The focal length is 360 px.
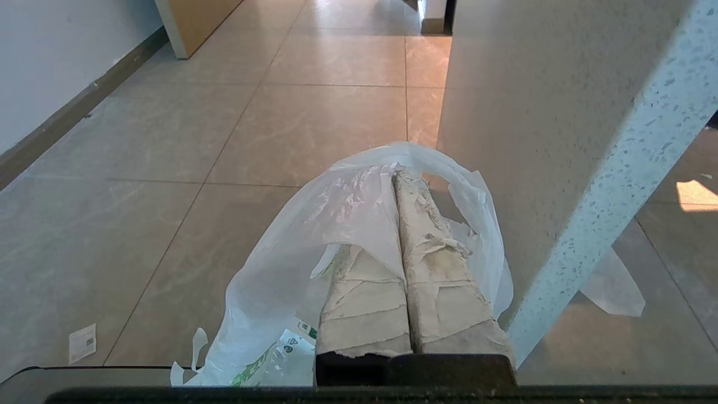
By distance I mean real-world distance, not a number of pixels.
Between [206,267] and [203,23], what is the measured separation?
1.451 m

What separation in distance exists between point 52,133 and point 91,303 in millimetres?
771

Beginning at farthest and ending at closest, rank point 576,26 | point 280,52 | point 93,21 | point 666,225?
point 280,52, point 93,21, point 666,225, point 576,26

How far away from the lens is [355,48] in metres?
1.737

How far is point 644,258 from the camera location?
0.874 metres

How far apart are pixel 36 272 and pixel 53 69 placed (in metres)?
0.782

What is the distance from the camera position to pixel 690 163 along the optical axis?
1.123m

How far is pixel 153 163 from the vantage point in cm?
115.7

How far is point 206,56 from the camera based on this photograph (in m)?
1.705

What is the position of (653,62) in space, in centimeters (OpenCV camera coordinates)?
(14.3, -6.8, 17.4)

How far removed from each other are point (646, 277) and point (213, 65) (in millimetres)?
1740

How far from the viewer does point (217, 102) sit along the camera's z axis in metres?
1.411

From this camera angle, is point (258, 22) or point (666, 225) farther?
point (258, 22)

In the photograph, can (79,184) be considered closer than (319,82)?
Yes

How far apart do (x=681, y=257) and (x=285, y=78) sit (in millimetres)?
1443

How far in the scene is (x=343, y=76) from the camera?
5.061 ft

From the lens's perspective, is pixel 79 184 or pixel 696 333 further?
pixel 79 184

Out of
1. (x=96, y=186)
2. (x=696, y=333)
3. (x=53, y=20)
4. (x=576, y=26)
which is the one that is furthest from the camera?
(x=53, y=20)

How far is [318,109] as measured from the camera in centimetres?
136.3

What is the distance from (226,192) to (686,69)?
1035 millimetres

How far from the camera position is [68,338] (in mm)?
754

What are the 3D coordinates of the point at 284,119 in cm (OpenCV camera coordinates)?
(-27.2, -30.4, 131.8)

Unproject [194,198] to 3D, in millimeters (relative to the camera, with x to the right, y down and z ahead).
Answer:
(-470, -16, 1040)
